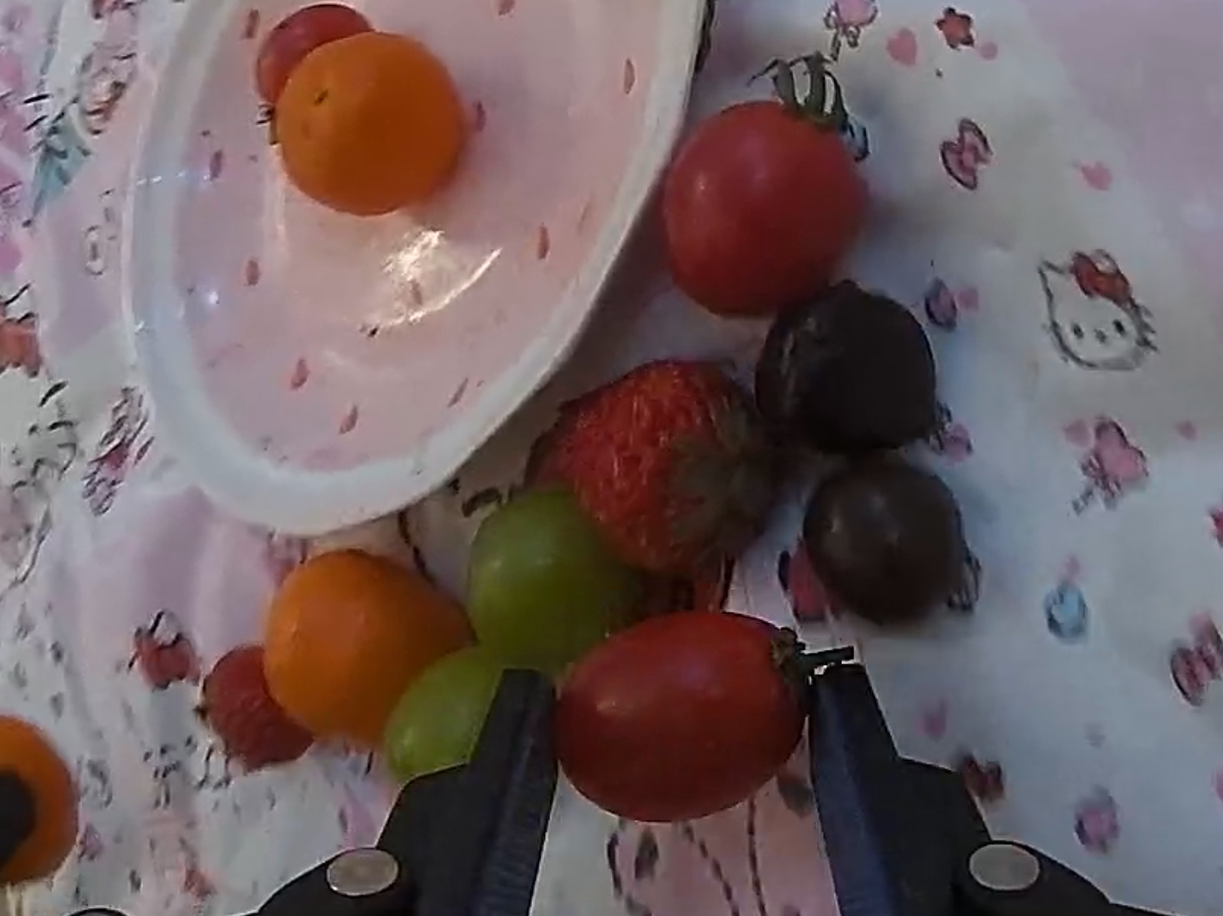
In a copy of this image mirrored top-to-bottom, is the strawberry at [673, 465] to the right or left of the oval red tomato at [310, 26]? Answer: Right.
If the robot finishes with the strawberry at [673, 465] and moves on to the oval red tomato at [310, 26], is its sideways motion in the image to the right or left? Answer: Left.
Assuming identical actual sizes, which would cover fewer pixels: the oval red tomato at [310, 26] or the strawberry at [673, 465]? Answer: The oval red tomato.
